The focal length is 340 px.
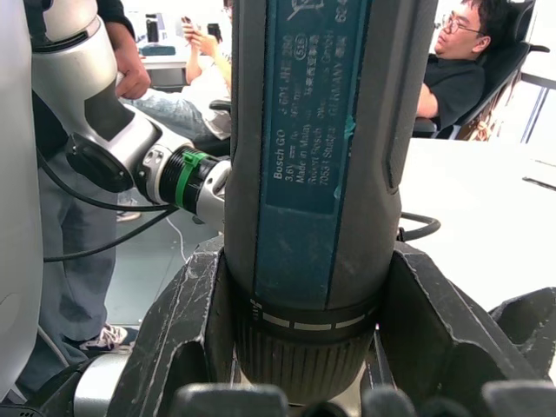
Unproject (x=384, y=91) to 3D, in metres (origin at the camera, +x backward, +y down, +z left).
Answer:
(-0.058, -0.020, -0.018)

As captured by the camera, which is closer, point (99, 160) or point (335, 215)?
point (335, 215)

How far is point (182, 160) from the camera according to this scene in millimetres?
286

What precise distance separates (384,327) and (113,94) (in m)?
0.292

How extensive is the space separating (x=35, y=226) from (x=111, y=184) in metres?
0.079

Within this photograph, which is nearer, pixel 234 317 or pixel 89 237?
pixel 234 317

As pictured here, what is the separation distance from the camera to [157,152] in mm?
294

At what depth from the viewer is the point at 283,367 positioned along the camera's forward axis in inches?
3.11

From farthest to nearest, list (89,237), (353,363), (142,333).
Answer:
1. (89,237)
2. (353,363)
3. (142,333)

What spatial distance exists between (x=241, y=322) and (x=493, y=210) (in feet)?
1.491

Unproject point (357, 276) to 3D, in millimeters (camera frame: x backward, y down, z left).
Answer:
(-68, 14, -15)

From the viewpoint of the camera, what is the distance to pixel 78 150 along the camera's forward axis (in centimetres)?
28.2

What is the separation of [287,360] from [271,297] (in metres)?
0.018

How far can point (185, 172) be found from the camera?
282 millimetres

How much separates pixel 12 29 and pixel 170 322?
0.695ft

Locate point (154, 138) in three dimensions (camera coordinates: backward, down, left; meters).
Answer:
(-0.302, -0.062, 0.113)

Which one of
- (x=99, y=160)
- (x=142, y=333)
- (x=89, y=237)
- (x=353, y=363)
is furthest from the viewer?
(x=89, y=237)

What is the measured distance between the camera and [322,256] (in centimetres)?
6.6

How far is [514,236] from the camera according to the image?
0.383 metres

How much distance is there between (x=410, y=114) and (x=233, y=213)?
0.125ft

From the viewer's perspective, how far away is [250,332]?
0.255 ft

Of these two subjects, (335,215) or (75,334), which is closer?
(335,215)

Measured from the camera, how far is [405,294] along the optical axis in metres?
0.070
